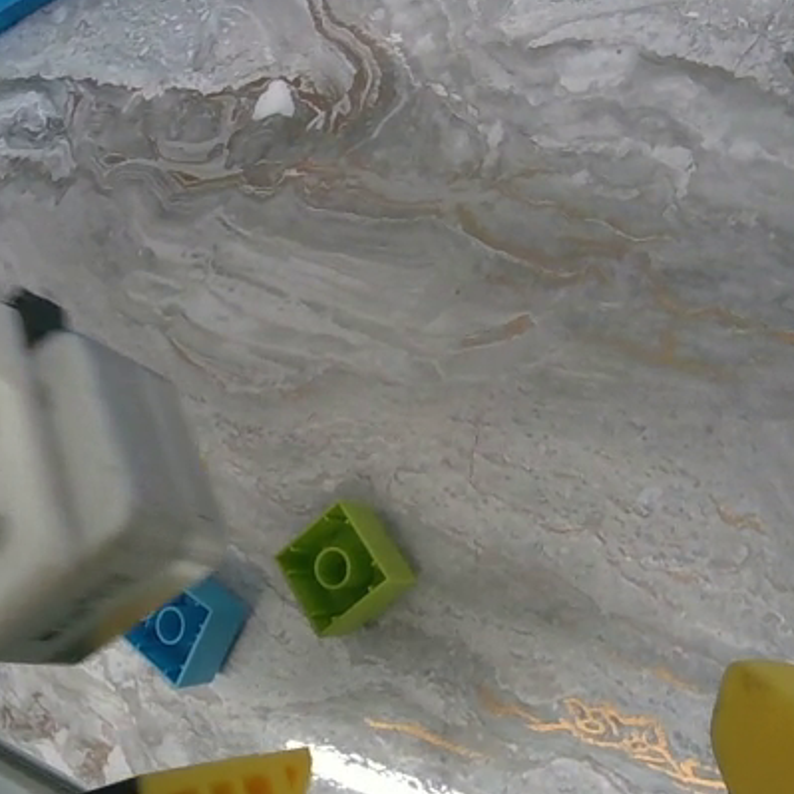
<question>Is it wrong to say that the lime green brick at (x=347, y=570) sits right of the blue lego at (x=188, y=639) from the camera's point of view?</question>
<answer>no</answer>
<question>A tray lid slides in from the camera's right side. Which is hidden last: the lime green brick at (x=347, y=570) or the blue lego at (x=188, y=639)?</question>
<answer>the blue lego</answer>
